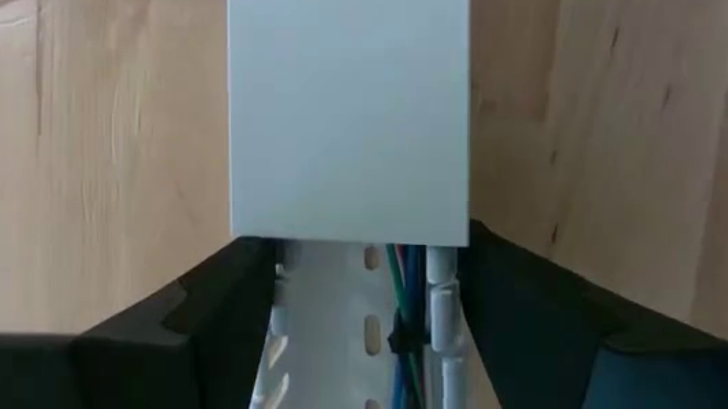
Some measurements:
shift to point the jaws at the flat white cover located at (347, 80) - Left: 5 mm; up: 41 mm
